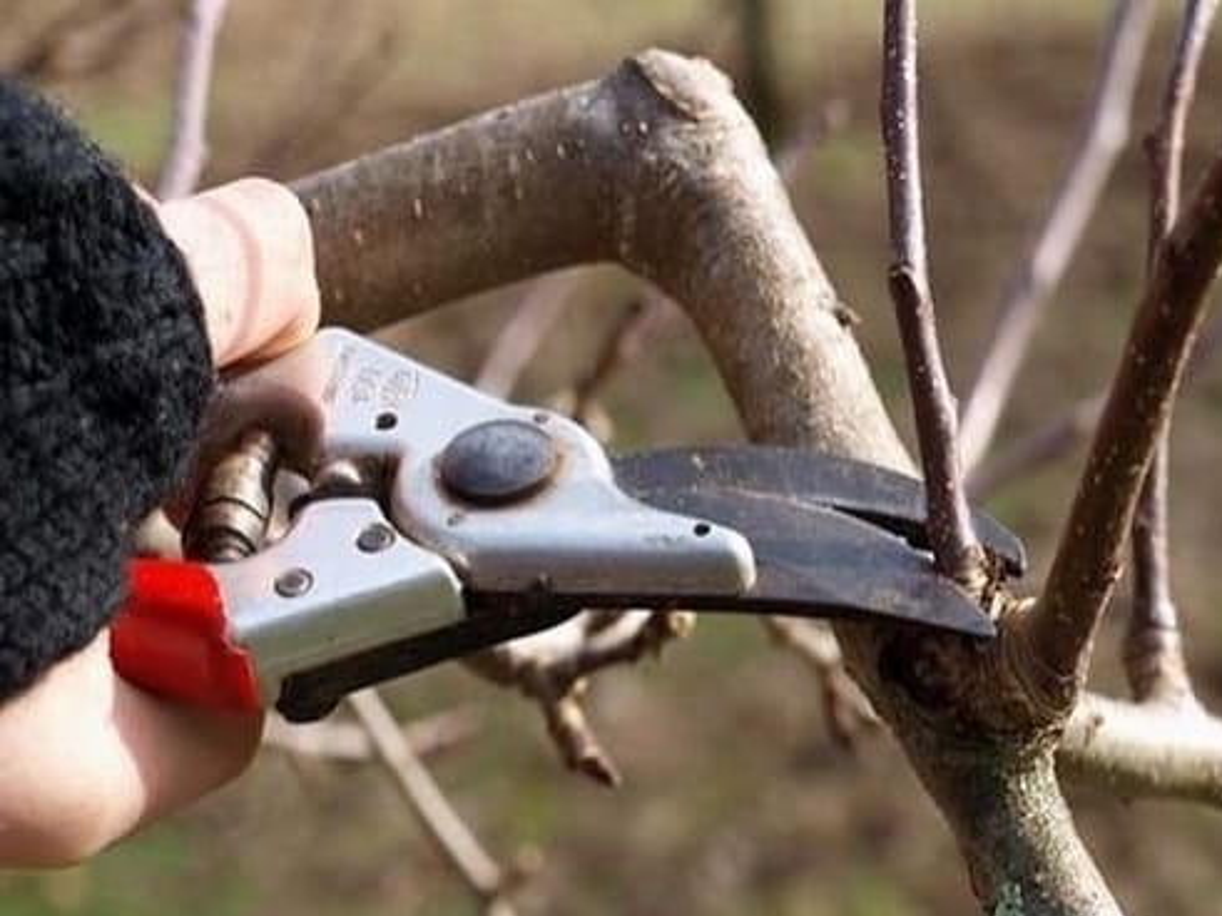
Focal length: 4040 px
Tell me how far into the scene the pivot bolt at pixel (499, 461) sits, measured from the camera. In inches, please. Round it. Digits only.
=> 27
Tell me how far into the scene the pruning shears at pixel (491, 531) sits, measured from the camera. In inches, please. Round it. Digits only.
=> 26
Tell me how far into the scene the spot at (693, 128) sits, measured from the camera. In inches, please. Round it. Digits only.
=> 29
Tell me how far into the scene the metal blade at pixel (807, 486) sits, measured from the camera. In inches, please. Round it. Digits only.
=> 26
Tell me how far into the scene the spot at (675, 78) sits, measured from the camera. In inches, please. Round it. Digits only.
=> 29
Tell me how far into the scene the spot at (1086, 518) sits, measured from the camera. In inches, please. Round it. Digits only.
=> 23
